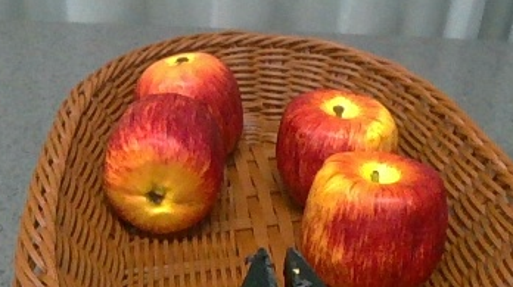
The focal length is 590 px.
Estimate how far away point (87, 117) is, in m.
0.34
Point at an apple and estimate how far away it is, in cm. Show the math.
Position in the image: (375, 221)
Endpoints: (301, 224), (447, 224)
Size in pixels = 447 − 301 = 146 px
Actual size ≈ 6.6 cm
Depth = focal length × actual size ÷ size in pixels = 590 × 6.6 ÷ 146 = 26.7 cm
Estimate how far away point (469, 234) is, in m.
0.30
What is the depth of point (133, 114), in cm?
30.9
